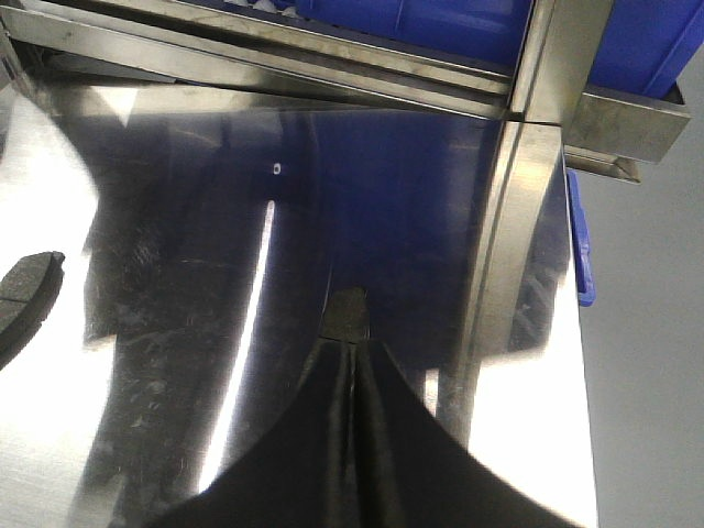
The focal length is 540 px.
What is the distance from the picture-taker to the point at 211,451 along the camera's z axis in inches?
13.12

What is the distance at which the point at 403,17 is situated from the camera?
24.23 inches

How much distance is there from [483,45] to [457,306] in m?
0.349

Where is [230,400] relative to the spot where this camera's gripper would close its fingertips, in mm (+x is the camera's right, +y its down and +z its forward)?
(-79, 71, 235)

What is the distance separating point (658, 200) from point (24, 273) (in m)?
1.550

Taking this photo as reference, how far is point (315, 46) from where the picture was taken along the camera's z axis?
0.610 m

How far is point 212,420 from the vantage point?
0.346 meters

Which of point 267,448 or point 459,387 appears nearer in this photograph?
point 267,448

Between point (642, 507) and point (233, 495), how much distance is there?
1.238 m

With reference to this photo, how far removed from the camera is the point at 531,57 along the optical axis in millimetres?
530

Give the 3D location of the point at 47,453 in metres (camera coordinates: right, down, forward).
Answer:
(-0.181, 0.124, 0.328)

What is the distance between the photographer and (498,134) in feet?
1.849

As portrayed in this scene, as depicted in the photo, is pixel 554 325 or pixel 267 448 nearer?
pixel 267 448

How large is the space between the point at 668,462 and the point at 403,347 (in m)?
0.995

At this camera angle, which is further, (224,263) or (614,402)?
(614,402)

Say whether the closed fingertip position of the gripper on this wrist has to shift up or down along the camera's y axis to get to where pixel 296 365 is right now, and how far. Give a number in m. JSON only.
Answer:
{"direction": "down", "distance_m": 0.052}

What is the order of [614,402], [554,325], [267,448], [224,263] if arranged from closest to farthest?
[267,448] → [554,325] → [224,263] → [614,402]

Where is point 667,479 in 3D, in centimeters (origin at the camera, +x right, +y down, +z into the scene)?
(61.9, 45.9, 108.2)

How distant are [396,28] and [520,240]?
0.307m

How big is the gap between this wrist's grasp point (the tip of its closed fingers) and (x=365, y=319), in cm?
27.3

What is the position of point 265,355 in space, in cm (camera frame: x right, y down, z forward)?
(-5.9, 7.6, 37.9)

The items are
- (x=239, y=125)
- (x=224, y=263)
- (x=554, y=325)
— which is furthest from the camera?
(x=239, y=125)

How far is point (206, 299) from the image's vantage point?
41.0 cm

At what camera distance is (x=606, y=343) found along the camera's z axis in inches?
48.90

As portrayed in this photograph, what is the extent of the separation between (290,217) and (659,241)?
1280mm

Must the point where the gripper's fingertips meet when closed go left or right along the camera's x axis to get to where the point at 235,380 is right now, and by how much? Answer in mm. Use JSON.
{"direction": "left", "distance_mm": 77}

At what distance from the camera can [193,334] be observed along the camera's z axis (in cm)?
38.9
